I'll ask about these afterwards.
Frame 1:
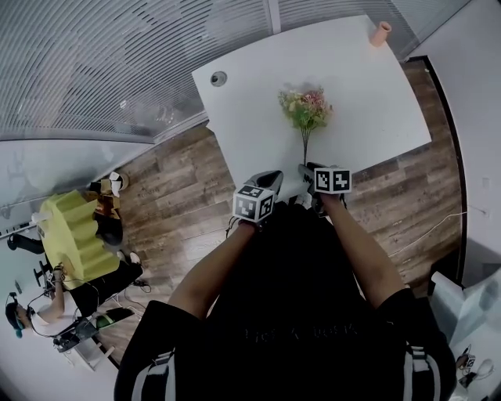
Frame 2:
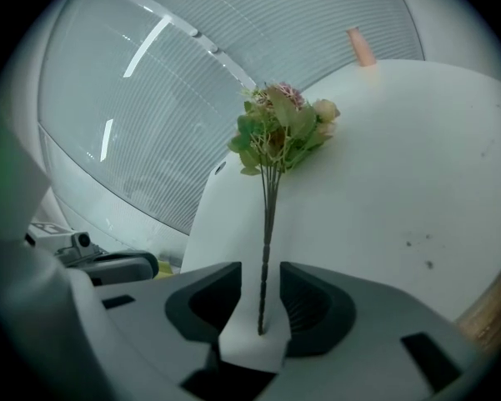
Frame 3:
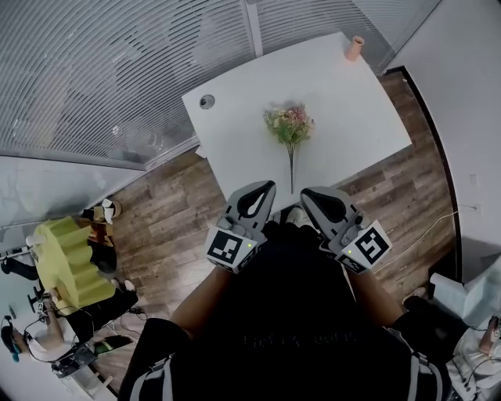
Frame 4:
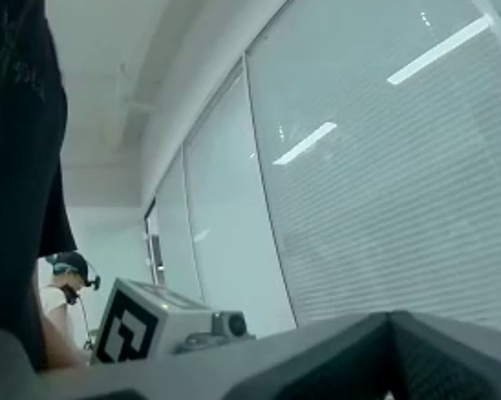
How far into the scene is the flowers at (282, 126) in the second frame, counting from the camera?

Roughly 0.140 metres from the viewpoint.

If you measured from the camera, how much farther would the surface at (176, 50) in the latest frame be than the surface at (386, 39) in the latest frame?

About 1.421 metres.

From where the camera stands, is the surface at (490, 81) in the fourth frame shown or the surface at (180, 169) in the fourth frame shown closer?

The surface at (490, 81) in the fourth frame shown is nearer the lens.

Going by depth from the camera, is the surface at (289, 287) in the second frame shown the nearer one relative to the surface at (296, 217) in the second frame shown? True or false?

True

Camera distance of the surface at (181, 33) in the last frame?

I'd estimate 2.007 metres.

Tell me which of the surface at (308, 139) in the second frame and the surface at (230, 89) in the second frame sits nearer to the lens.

The surface at (308, 139) in the second frame is nearer the lens.

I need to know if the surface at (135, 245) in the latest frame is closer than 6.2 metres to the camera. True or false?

True

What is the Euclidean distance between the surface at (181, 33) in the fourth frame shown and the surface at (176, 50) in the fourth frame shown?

About 0.150 metres.

